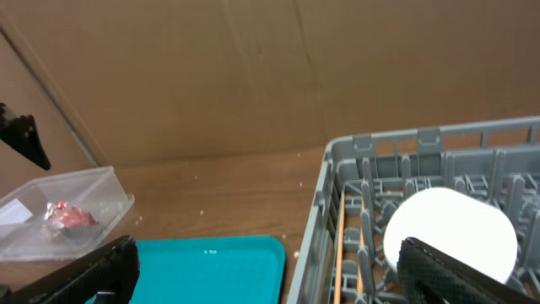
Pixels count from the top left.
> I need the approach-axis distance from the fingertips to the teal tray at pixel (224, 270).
Roughly 232 millimetres.
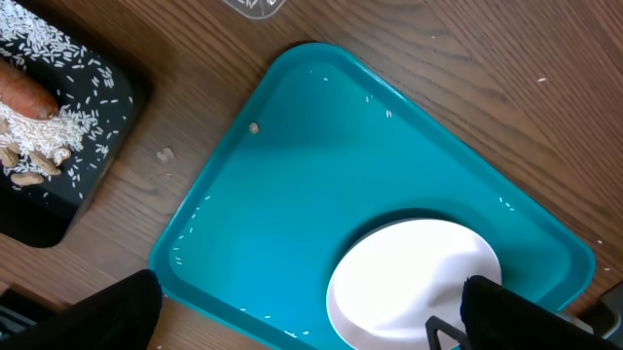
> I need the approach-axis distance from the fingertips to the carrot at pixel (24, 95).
Roughly 180 millimetres.
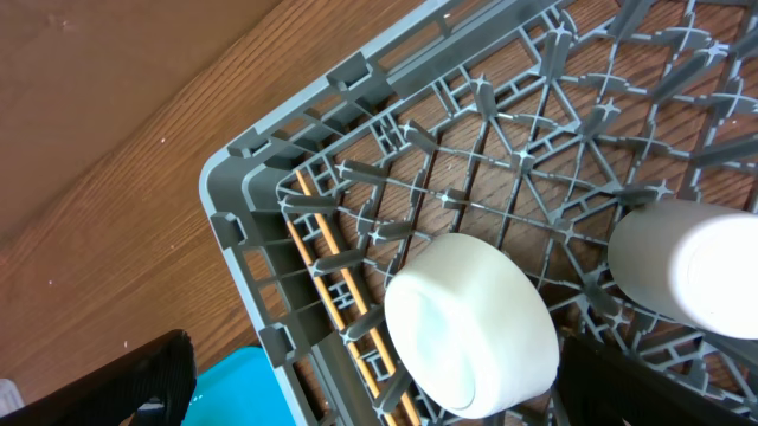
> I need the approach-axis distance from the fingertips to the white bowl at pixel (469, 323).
Roughly 89 millimetres.
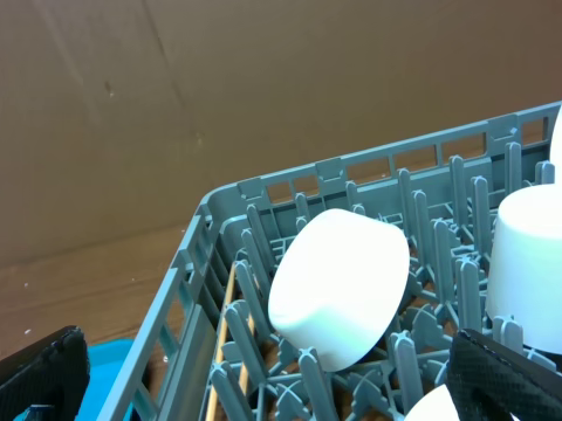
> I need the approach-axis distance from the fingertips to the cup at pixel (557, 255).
Roughly 105 millimetres.
